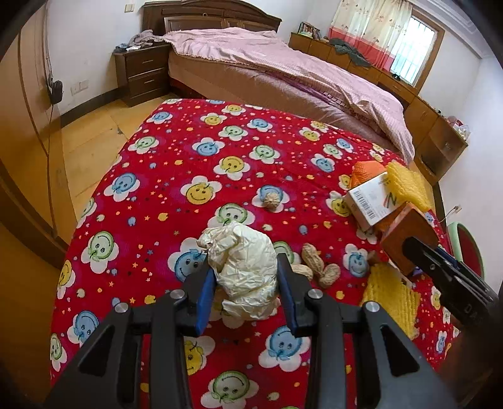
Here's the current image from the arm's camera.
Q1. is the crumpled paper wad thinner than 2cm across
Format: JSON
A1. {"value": false}

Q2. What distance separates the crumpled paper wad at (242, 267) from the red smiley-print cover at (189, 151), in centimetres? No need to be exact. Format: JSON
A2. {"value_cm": 17}

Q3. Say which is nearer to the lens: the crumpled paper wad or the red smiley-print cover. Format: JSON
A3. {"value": "crumpled paper wad"}

